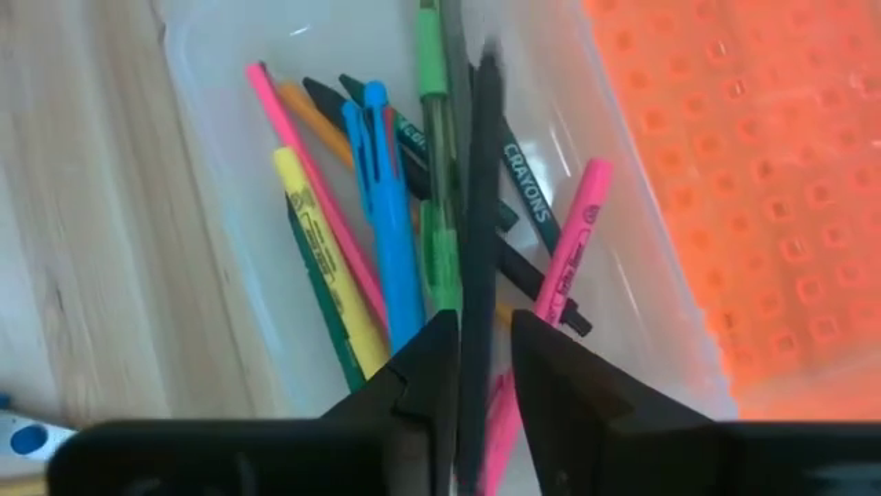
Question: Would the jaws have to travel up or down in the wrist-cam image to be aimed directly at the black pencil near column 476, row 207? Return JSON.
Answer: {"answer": "up"}

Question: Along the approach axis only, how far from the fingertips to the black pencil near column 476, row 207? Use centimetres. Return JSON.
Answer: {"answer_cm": 5.8}

